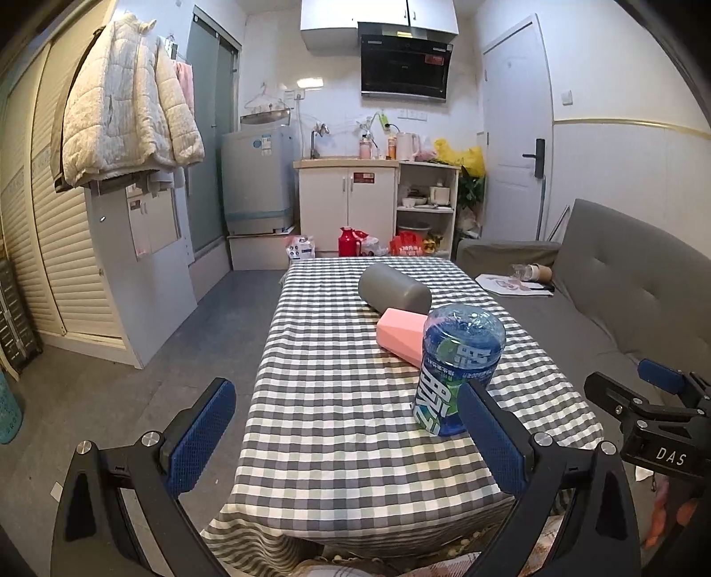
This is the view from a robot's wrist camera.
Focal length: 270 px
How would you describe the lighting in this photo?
Bright indoor lighting
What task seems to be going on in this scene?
A gripper seems to be approaching the objects on a table, probably to pick one up.
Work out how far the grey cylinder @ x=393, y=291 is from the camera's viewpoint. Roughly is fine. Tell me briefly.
Estimated at 374 millimetres.
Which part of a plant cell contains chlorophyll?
The chloroplast
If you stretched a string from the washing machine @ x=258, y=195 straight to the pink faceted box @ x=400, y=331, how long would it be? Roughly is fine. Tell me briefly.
It's about 1807 millimetres.
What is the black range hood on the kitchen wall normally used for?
It is used to draw away smoke, steam and smells from cooking.
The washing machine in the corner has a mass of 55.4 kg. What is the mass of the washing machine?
The washing machine has a mass of 55.4 kg.
